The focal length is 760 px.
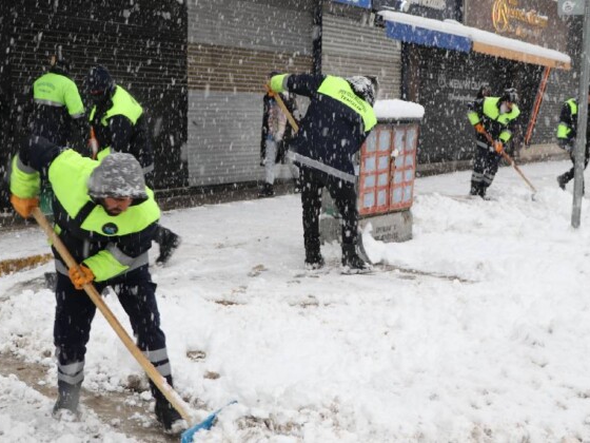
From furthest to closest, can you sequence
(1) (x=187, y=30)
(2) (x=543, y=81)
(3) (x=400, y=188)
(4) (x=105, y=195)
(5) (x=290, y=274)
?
(2) (x=543, y=81) → (1) (x=187, y=30) → (3) (x=400, y=188) → (5) (x=290, y=274) → (4) (x=105, y=195)

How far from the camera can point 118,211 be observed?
3.25 m

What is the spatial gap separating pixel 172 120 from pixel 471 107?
426 cm

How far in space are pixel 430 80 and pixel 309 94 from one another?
34.2ft

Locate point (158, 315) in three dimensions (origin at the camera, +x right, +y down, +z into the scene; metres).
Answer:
(-0.65, 0.45, 3.64)

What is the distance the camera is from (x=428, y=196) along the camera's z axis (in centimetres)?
976

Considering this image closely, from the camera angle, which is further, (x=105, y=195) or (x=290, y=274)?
(x=290, y=274)

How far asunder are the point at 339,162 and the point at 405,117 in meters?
1.50

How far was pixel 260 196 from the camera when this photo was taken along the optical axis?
10.6m

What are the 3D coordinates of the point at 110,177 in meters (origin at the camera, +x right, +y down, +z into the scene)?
(-0.75, -0.18, 3.12)

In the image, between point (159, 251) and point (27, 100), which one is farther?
point (27, 100)

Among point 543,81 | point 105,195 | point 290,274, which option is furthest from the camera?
point 543,81

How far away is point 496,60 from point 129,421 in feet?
55.3

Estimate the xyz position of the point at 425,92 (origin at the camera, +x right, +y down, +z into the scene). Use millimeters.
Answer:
(2760, -2739, 15910)

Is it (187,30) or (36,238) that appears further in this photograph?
(187,30)

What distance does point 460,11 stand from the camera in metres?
16.0

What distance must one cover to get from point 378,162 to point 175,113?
4366 millimetres

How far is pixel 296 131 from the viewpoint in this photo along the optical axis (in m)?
6.64

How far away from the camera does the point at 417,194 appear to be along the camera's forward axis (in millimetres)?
10922

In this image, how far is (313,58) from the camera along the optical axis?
42.9ft

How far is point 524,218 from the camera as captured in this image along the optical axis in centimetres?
871

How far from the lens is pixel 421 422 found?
11.7 ft

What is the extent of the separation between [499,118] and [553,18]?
1187cm
